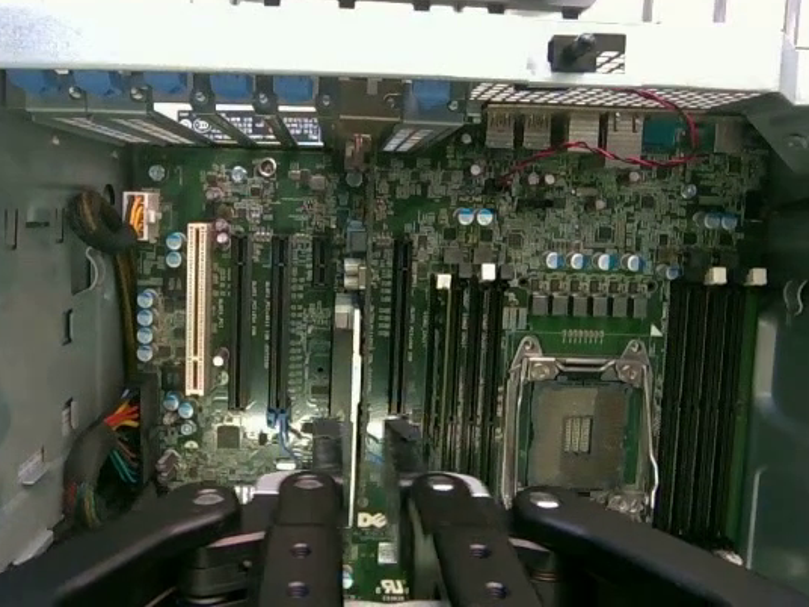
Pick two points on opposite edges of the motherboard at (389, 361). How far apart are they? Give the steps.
True span: about 30.6 cm
Edges: (160, 385), (750, 325)
Apparent span = sqrt((750 - 160)^2 + (385 - 325)^2) = 593 px
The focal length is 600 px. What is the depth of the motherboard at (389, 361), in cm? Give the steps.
Distance from the camera = focal length * true span / apparent span = 600 * 30.6 / 593 = 31.0 cm
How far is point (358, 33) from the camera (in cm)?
14.9
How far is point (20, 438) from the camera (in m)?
0.212
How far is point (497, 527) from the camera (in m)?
0.093
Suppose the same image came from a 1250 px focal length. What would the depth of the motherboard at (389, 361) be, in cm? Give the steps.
Distance from the camera = focal length * true span / apparent span = 1250 * 30.6 / 593 = 64.5 cm
